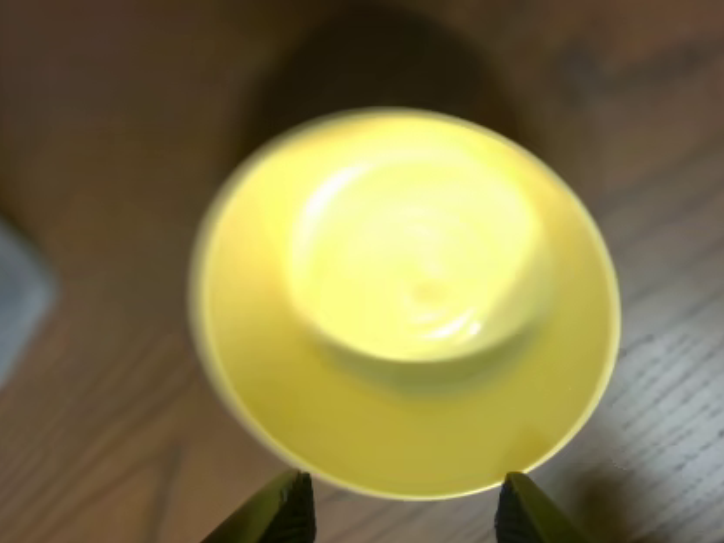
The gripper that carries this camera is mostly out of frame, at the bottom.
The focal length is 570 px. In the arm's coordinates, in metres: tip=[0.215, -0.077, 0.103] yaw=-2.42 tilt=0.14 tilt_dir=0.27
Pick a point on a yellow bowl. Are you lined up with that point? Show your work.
Yellow bowl: at (404, 296)
Going straight down, the gripper lands at: (439, 294)
Gap right in the picture ≈ -0.013 m
Gap up in the picture ≈ -0.001 m
Picture right, in the arm's axes = (cos(yaw), sin(yaw)) = (cos(-2.42), sin(-2.42)) = (-0.751, -0.661)
Picture up, in the arm's axes = (-sin(yaw), cos(yaw)) = (0.661, -0.751)
Move = gap right × picture right + gap up × picture up = -0.013 × (-0.751, -0.661) + (-0.001) × (0.661, -0.751) = (0.009, 0.009) m
Goal = tip + move = (0.215, -0.077) + (0.009, 0.009) = (0.224, -0.068) m
Distance to move = √(0.009² + 0.009²) = 0.013 m
Lined up (within 0.02 m)? 0.013 < 0.02, so yes
